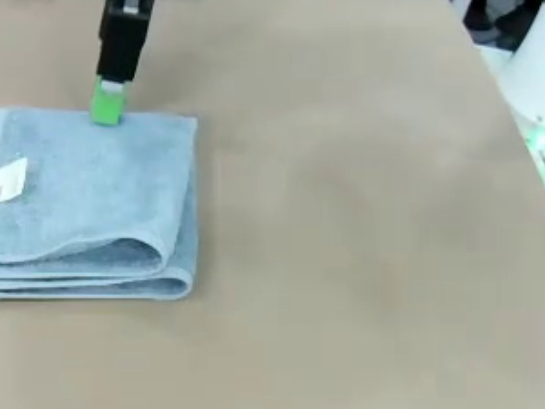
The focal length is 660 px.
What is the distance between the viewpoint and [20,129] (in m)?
0.49

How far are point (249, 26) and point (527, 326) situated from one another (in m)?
0.41

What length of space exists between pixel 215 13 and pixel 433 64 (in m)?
0.24

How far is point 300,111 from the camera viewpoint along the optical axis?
59.7 centimetres

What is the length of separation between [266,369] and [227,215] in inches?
5.17

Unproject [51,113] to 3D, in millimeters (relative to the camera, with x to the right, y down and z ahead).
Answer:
(-175, -76, 508)

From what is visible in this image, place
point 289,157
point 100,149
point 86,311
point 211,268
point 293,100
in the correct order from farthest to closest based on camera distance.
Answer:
1. point 293,100
2. point 289,157
3. point 100,149
4. point 211,268
5. point 86,311

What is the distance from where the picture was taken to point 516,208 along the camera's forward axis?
571 mm

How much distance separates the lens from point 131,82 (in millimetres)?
582

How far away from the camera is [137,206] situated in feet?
1.50

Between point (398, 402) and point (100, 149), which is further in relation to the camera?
point (100, 149)

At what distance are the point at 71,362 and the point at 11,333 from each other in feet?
0.15

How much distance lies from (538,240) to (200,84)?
0.33 metres

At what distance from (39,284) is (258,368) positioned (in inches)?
6.12

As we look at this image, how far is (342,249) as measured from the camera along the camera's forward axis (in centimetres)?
49.5

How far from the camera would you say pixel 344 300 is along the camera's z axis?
46.2cm

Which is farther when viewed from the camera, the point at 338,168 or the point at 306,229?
the point at 338,168

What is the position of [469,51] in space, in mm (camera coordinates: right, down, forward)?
(233, -182, 744)

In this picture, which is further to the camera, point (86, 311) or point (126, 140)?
point (126, 140)

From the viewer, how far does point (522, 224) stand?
558 mm

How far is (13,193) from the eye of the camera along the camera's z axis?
451 mm

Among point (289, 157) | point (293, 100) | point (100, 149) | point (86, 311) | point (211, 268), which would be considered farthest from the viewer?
point (293, 100)

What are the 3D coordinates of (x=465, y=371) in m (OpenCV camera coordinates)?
(0.139, 0.113, 0.442)
